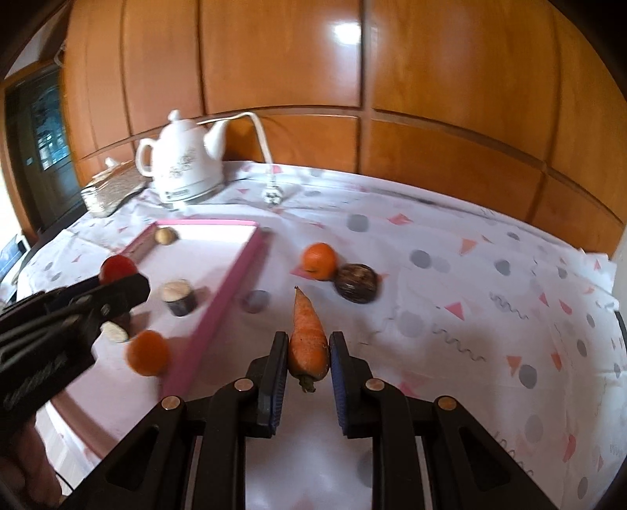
To drop the white kettle out of the shot soonest, which way should the camera pan, right or left?
(A) left
(B) right
B
Viewed upside down, would the white kettle look lower in the photo than the carrot?
(A) no
(B) yes
B
Would the carrot need a longer hook than the dark brown wrinkled fruit at x=356, y=282 to pull it in to the camera?
(A) yes
(B) no
B
As the camera sees it, on which side, left or right, is the white kettle free to be touched without a sideways swipe also catching the carrot?
(A) right
(B) left
B
If the round red tomato at x=118, y=266 tows the dark brown wrinkled fruit at x=356, y=282 behind it, which way is the pair heading in the image, right or left?
(A) right
(B) left
B
Which has fewer pixel columns between it and the image's left edge: the carrot or the round red tomato at x=118, y=266?
(A) the carrot
(B) the round red tomato
B
